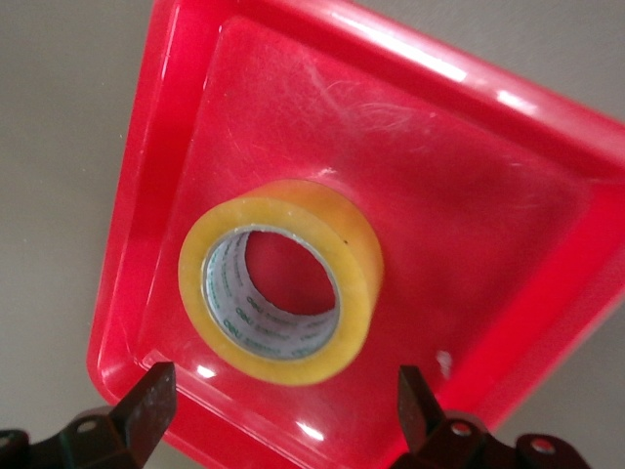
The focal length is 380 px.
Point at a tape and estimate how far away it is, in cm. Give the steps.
Location: (278, 346)
Opposite edges: (194, 325), (379, 246)
Apparent size = sqrt((379 - 194)^2 + (325 - 246)^2) = 201 px
Physical size ≈ 11.9 cm
Depth = focal length * physical size / apparent size = 380 * 11.9 / 201 = 22.5 cm
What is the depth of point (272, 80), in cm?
21.3
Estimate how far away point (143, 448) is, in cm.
12.2
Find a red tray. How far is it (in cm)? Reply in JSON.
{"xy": [484, 180], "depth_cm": 19.6}
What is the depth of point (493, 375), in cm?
21.0
